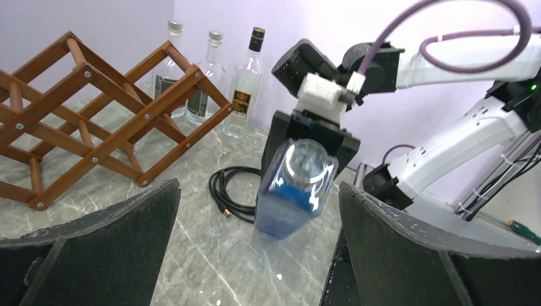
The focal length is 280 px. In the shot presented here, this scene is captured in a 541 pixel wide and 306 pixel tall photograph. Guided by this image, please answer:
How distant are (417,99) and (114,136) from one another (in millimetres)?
681

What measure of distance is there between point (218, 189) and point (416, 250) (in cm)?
51.6

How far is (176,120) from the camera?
2.423ft

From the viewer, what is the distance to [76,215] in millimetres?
432

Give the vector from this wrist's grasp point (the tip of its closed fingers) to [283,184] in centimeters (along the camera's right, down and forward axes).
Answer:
(1.8, 0.8, 8.4)

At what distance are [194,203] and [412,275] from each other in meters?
0.486

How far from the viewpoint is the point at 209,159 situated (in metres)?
0.641

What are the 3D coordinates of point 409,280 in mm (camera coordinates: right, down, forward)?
(38, 34, 74)

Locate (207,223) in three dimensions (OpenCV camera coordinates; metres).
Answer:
(-0.111, 0.123, 0.491)

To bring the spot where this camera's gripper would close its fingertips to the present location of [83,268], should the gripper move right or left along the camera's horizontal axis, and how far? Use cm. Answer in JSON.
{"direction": "left", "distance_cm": 4.4}

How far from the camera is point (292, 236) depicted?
52.0cm

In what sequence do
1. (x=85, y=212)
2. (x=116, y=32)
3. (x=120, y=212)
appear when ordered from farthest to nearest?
(x=116, y=32)
(x=85, y=212)
(x=120, y=212)

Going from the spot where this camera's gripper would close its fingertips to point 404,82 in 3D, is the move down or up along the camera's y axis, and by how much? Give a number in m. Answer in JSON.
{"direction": "up", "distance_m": 0.117}

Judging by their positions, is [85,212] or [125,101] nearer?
[125,101]

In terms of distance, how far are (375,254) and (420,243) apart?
0.099 ft

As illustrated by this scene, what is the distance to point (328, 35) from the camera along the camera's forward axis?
2.325 ft

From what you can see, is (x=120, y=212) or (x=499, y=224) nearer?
(x=120, y=212)

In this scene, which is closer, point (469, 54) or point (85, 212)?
point (469, 54)

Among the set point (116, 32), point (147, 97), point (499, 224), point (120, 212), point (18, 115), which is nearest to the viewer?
point (120, 212)

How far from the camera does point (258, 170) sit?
2.105 ft

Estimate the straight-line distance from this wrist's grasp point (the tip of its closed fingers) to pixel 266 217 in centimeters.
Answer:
16.3

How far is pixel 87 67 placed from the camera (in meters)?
0.345

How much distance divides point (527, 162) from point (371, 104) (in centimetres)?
37.3

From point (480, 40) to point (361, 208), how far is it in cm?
37.8

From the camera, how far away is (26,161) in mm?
472

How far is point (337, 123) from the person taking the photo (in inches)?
12.89

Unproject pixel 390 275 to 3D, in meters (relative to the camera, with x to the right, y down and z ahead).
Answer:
(0.038, 0.038, 0.085)
